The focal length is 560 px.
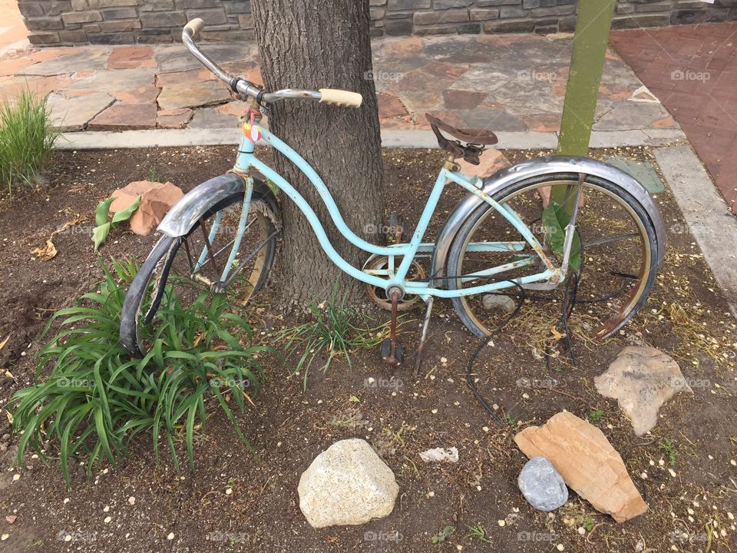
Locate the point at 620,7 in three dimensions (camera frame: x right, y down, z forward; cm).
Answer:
(236, -252, 524)

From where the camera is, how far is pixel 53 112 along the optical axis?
4.29 meters

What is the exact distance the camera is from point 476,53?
5137 millimetres

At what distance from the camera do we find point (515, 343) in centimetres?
239

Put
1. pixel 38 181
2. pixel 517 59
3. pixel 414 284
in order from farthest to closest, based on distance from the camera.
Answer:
pixel 517 59 > pixel 38 181 > pixel 414 284

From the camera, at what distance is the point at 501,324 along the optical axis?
246 centimetres

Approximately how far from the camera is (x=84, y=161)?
3.74 metres

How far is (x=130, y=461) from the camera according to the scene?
2.05 m

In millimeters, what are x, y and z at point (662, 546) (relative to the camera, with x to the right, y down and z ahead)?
(930, 854, 1775)

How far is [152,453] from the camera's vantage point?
2078 millimetres

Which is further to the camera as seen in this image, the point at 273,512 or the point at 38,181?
the point at 38,181

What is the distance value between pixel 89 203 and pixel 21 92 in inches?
36.2

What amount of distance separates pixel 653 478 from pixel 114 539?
6.05 feet

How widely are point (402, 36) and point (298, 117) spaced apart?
12.7 feet

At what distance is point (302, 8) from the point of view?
193 centimetres

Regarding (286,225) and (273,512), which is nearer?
(273,512)

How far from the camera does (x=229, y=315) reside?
2201mm

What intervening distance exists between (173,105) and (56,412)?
3036 millimetres

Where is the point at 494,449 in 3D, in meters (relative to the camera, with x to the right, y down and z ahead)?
(0.46, 0.63, 2.03)

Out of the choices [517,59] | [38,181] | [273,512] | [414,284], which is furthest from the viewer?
[517,59]

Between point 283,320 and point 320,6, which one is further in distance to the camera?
point 283,320

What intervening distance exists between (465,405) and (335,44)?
1.43m

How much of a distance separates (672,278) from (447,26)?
372cm
